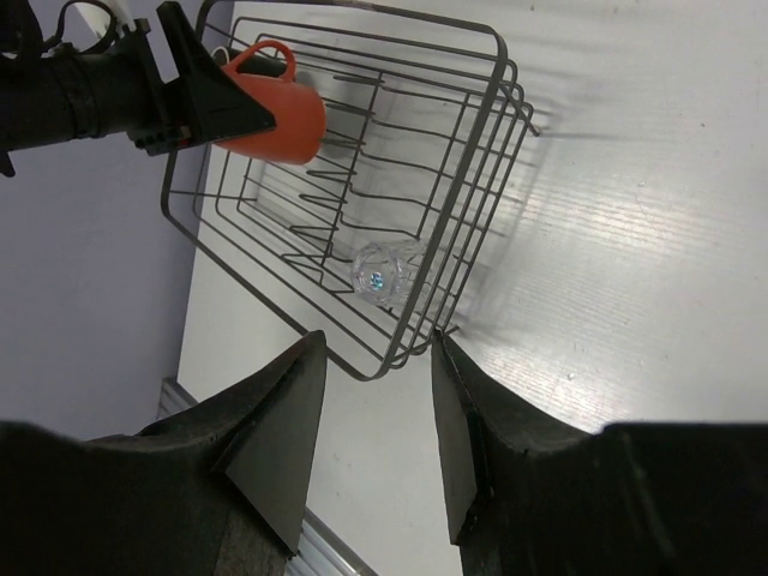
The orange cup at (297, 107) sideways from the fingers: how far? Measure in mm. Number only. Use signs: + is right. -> -90
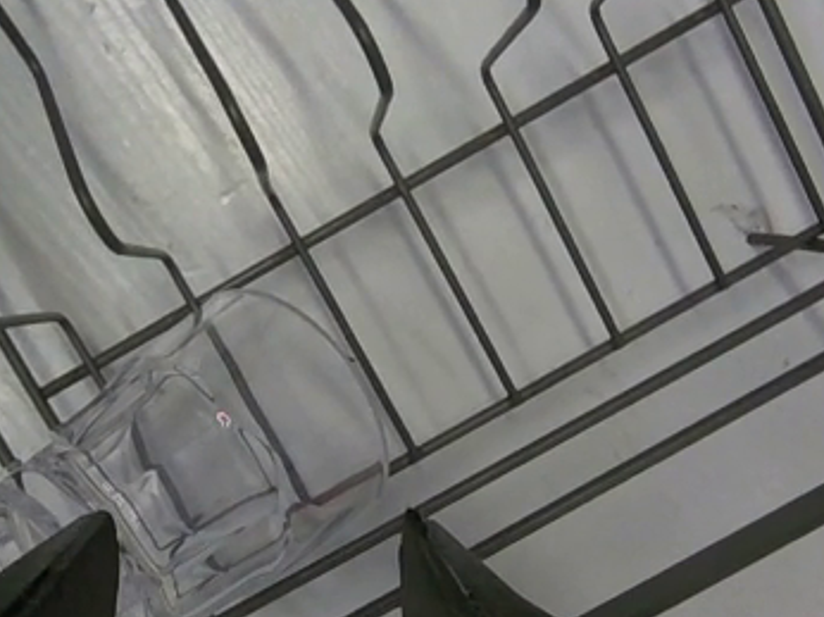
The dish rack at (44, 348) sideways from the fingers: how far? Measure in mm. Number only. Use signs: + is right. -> -64
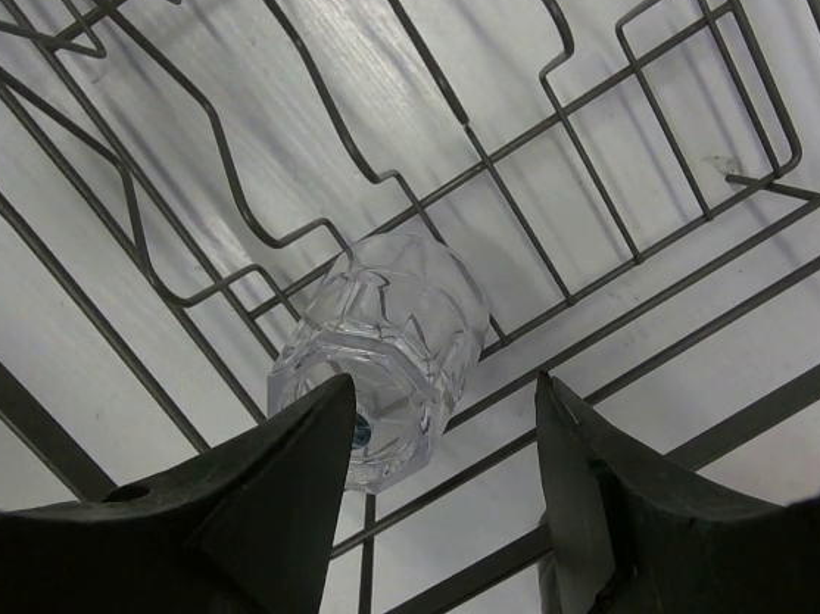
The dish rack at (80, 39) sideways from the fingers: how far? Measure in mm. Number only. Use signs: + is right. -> -135
